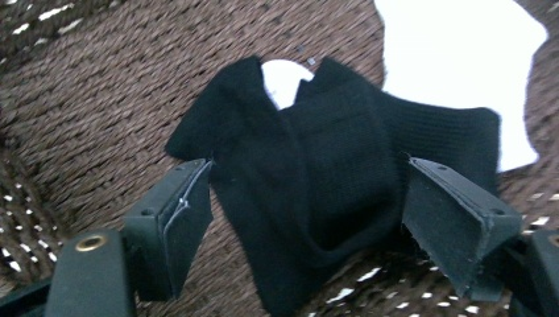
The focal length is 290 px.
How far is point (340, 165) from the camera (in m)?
0.155
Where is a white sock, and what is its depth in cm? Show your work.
Location: (462, 60)
Edge pixels: (384, 85), (526, 85)
Size in the image = 526 - 384 = 142 px
Actual size ≈ 8.5 cm
Depth = focal length × actual size / size in the image = 290 × 8.5 / 142 = 17.4 cm
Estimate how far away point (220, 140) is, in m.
0.177
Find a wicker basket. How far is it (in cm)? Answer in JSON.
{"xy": [92, 85], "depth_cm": 18.1}
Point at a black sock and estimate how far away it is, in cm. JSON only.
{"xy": [330, 178], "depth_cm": 15.6}
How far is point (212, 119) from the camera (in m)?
0.176
